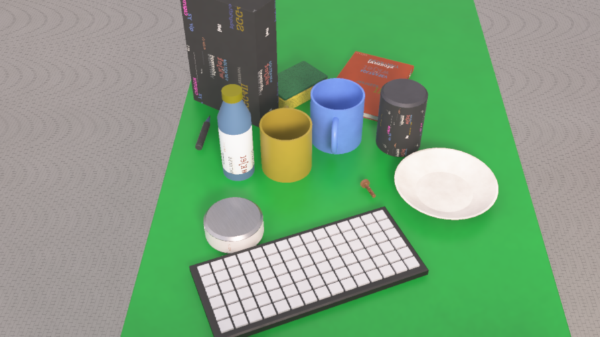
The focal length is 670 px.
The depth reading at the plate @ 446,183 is 104.7 centimeters.
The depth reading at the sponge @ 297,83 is 119.1 centimeters.
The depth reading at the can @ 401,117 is 103.6 centimeters.
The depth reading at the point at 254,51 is 104.7 centimeters.
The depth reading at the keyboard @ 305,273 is 90.7 centimeters.
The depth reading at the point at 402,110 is 102.7 centimeters.
